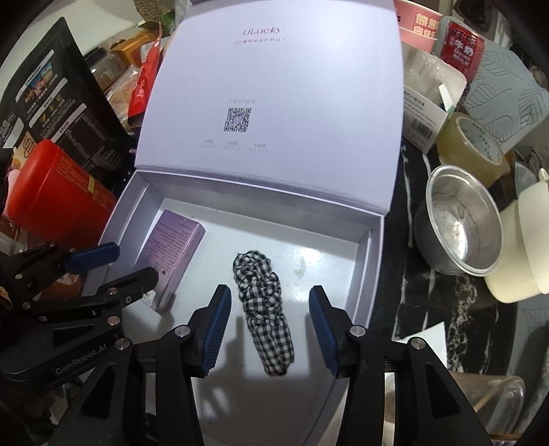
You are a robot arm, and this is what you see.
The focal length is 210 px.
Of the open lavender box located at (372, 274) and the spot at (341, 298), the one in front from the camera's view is the open lavender box located at (372, 274).
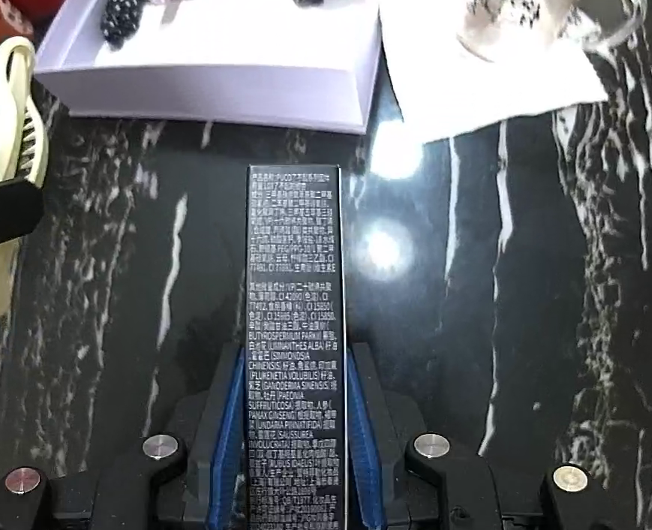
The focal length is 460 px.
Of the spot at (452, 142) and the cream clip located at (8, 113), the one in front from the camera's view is the cream clip located at (8, 113).
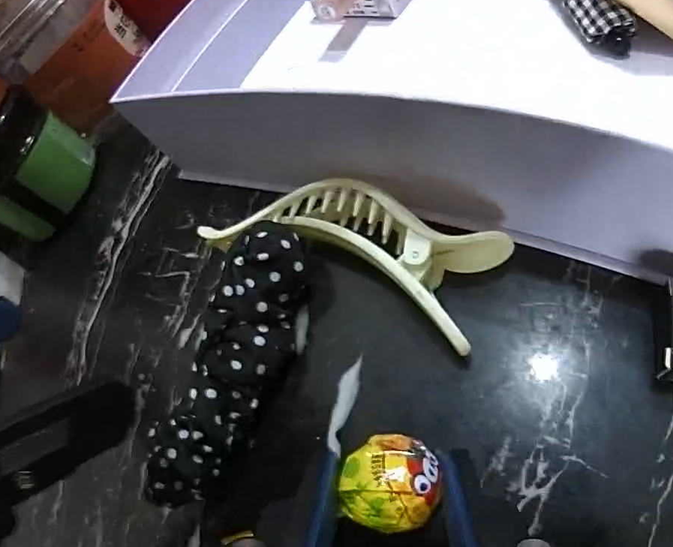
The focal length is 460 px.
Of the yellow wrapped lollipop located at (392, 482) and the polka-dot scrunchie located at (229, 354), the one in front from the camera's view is the yellow wrapped lollipop.
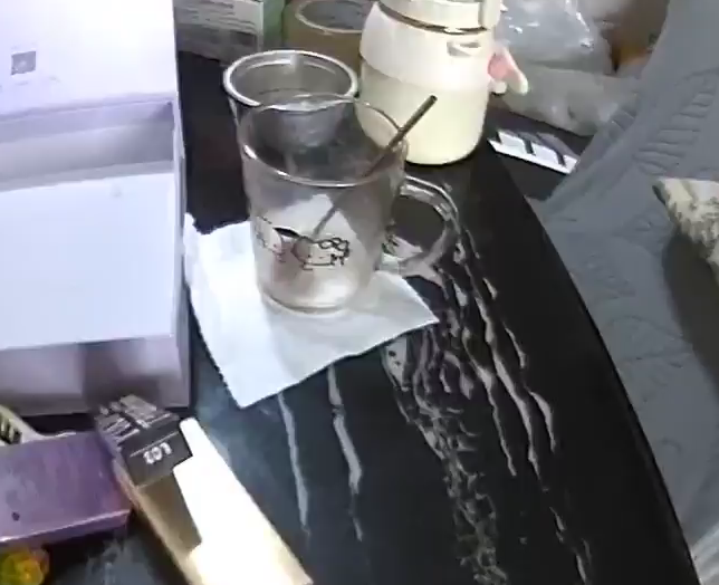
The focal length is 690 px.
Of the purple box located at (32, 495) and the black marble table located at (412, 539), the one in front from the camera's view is the purple box.
